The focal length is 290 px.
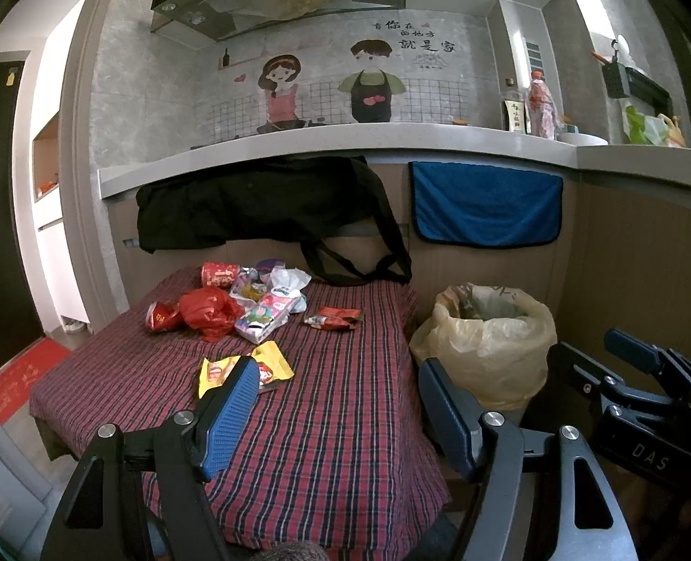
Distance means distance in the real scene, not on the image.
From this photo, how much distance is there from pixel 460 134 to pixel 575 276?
16.33 inches

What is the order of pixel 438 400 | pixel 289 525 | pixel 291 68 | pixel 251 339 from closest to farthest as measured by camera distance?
pixel 438 400 < pixel 289 525 < pixel 251 339 < pixel 291 68

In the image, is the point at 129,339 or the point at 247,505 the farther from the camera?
the point at 129,339

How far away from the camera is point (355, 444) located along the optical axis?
238 mm

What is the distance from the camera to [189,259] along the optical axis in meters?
0.697

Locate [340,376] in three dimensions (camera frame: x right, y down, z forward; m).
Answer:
(-0.006, 0.118, 0.336)

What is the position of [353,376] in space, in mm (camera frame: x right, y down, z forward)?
(10, 117, 335)

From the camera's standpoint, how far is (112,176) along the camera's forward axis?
680 mm

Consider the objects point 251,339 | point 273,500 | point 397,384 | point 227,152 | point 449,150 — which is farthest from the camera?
point 227,152

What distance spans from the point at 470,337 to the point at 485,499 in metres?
0.366

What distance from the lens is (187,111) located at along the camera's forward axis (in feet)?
3.305

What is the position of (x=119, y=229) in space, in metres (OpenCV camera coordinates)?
(-0.740, -0.171, 0.710)

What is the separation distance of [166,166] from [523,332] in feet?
2.749

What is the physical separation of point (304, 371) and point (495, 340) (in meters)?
0.266

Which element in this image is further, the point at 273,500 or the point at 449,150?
the point at 449,150

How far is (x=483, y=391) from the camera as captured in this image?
1.225 ft

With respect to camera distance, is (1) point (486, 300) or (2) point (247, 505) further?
(1) point (486, 300)

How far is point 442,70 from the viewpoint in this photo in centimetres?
86.5

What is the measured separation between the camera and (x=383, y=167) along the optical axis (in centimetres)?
54.5

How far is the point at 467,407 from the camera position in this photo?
0.080m

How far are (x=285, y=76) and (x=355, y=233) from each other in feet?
2.929

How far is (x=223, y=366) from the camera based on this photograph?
317mm

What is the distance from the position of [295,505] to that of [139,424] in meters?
0.208
